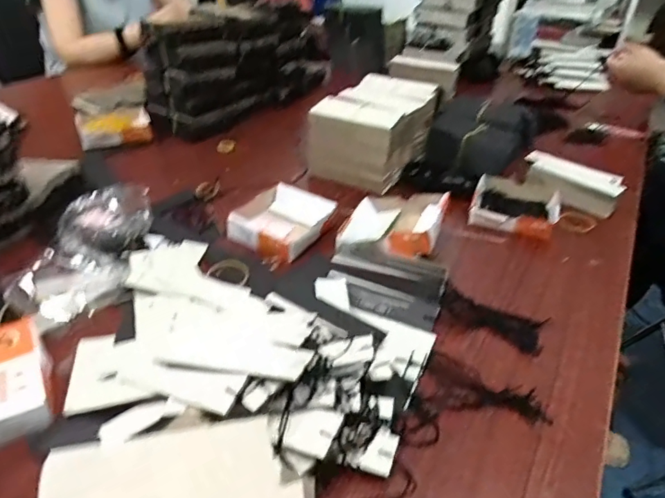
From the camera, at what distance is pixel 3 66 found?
1.65m

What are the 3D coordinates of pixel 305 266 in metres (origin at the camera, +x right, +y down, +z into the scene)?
(-0.032, 0.021, 0.609)

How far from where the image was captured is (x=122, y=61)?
1.29m

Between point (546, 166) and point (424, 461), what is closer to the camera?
point (424, 461)

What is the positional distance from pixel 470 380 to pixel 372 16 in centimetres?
107.2

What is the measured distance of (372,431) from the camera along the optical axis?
40.5 centimetres

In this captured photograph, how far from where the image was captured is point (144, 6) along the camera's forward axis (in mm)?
1547

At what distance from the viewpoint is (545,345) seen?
52.1 centimetres

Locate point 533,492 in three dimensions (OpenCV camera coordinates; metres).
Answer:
(0.154, 0.187, 0.393)

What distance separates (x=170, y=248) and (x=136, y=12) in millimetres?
1219

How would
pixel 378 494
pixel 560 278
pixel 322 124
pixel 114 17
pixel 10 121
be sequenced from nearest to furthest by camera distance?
1. pixel 378 494
2. pixel 560 278
3. pixel 322 124
4. pixel 10 121
5. pixel 114 17

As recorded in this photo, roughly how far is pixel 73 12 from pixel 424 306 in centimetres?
120.7

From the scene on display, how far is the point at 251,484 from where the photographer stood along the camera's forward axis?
0.29 metres

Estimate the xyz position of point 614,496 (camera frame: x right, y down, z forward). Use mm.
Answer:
(626, 551, 1138)

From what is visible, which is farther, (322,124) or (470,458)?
(322,124)

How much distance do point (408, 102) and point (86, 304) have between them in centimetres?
54.7

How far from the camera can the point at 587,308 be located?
56.7cm

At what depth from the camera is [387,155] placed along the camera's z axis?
2.436 ft

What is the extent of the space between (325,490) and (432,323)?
214 mm

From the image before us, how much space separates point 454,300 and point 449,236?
16.3 cm

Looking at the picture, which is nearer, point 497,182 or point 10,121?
point 497,182

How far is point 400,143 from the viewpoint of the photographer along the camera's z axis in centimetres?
77.1

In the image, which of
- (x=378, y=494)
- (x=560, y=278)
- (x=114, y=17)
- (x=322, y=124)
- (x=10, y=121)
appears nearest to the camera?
(x=378, y=494)
